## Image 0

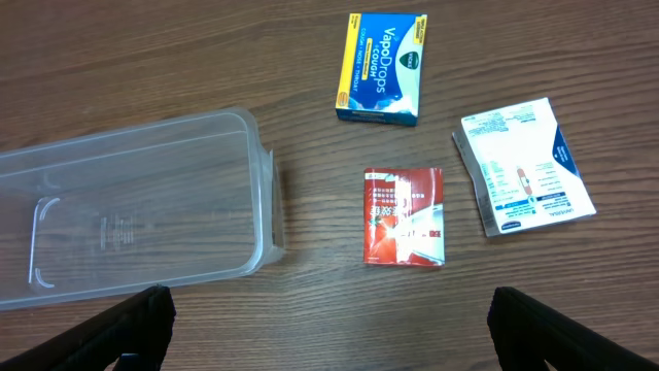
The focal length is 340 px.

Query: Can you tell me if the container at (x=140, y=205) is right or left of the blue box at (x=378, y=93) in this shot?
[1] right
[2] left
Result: [2]
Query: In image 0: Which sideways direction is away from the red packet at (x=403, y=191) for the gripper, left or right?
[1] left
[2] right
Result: [1]
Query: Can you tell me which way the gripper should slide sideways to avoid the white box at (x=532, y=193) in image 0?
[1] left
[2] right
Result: [1]
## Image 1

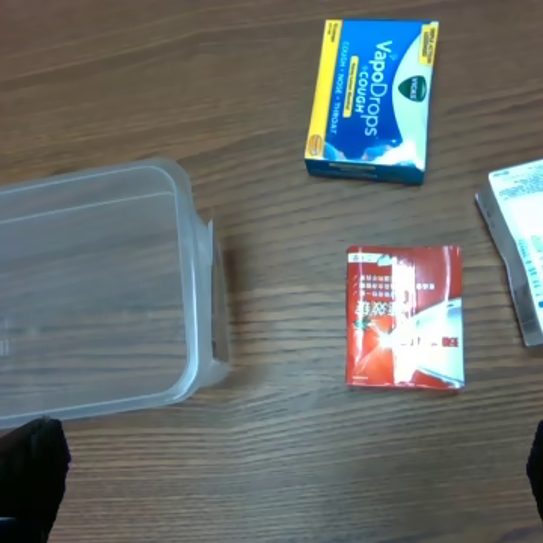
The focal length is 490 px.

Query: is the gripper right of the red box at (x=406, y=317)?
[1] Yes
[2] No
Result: [2]
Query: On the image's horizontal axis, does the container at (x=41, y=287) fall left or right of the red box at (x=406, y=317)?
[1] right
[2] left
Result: [2]
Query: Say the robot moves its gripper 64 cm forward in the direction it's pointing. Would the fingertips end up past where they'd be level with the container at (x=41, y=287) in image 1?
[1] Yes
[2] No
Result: [1]
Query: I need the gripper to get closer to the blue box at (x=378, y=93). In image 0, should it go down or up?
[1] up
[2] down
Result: [1]
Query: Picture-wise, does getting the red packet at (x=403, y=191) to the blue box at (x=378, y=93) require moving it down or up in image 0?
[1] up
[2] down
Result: [1]
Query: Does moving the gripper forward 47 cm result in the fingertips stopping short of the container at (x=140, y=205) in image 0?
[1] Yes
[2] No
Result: [2]
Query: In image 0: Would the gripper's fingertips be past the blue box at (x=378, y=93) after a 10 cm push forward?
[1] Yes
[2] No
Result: [2]
